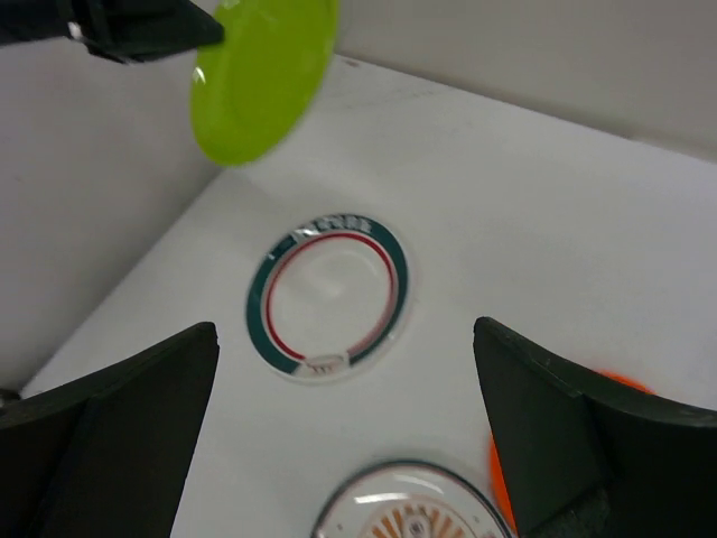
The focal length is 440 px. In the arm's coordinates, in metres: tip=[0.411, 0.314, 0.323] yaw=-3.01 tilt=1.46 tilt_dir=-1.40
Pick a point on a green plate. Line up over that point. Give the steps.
Green plate: at (254, 83)
Spot straight below the gripper: (469, 468)
Error right in the picture ≈ -0.076 m
Error up in the picture ≈ 0.207 m
Picture right, in the arm's axes = (cos(yaw), sin(yaw)) = (cos(-3.01), sin(-3.01)) = (-0.991, -0.131)
Picture up, in the arm's axes = (-sin(yaw), cos(yaw)) = (0.131, -0.991)
Move = error right * picture right + error up * picture up = -0.076 * (-0.991, -0.131) + 0.207 * (0.131, -0.991) = (0.102, -0.195) m
Goal = tip + move = (0.411, 0.314) + (0.102, -0.195) = (0.513, 0.119) m
Length of the move = sqrt(0.102^2 + (-0.195)^2) = 0.220 m
Lined up to begin with (within 0.02 m)? 0.220 >= 0.02, so no
